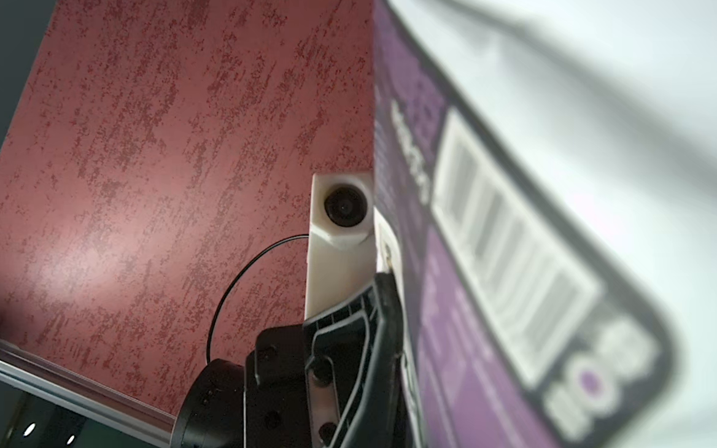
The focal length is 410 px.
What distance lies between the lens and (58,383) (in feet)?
2.253

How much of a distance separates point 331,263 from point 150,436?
2.164 feet

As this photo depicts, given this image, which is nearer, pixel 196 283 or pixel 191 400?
pixel 191 400

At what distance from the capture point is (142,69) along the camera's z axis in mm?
610

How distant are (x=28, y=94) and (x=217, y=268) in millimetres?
321

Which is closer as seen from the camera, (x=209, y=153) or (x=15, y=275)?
(x=209, y=153)

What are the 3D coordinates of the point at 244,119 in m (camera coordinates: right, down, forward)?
(-0.157, -0.138, 0.620)

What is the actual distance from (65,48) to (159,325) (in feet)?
1.251

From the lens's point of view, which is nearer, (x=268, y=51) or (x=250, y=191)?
(x=268, y=51)

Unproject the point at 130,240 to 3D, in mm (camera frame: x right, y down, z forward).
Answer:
(-332, 24, 661)

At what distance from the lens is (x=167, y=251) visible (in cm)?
66.3

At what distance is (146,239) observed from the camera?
66.0 cm

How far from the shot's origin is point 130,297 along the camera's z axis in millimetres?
681

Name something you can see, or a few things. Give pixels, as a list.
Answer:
- bag (655, 135)

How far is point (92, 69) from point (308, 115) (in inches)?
11.31

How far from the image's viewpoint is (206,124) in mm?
623

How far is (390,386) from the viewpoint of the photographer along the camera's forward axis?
4.77 inches

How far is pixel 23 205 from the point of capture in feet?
2.138
